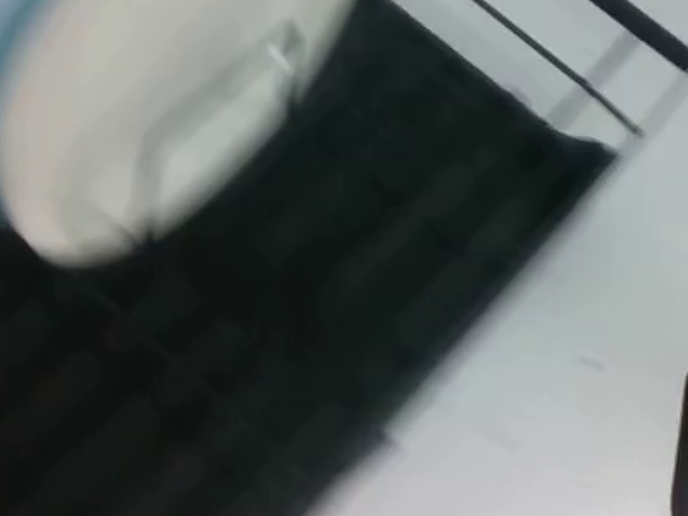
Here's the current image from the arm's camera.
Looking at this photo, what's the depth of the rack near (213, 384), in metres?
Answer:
0.406
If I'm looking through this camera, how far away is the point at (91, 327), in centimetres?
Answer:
40.9
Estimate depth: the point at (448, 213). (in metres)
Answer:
0.458
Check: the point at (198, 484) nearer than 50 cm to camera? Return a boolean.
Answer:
True
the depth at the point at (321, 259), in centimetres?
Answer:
43.7
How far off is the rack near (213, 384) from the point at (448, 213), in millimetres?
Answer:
130
